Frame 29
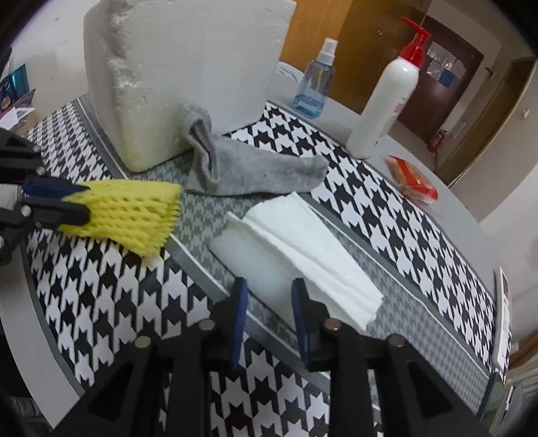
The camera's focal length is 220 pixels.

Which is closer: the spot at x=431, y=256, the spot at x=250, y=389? The spot at x=250, y=389.
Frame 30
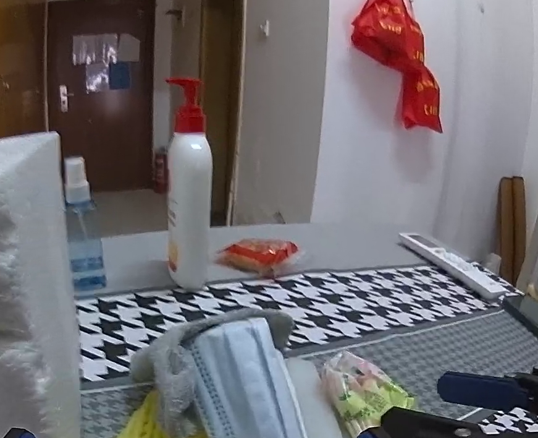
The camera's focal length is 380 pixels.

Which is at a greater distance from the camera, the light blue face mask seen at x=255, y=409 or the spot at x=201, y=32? The spot at x=201, y=32.
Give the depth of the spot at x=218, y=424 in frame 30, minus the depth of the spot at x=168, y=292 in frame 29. 1.7 in.
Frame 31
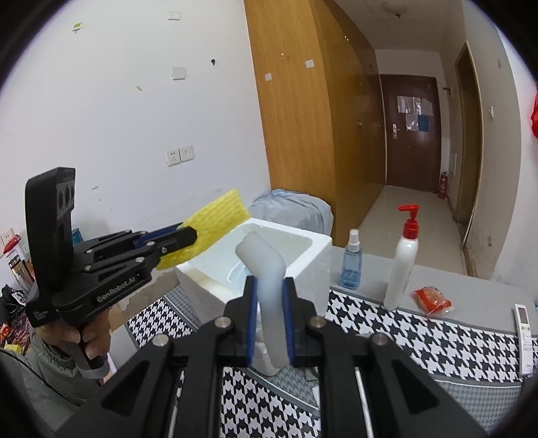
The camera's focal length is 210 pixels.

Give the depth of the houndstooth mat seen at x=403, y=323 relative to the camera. 11.3 in.
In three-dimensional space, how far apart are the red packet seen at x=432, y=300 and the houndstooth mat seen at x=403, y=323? 3.0 in.
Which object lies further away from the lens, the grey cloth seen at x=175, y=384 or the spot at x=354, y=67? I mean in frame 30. The spot at x=354, y=67.
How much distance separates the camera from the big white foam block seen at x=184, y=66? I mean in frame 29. 4.8 in.
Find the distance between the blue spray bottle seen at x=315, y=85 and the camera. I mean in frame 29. 10.1 in.
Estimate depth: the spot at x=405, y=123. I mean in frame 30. 60.0 in.
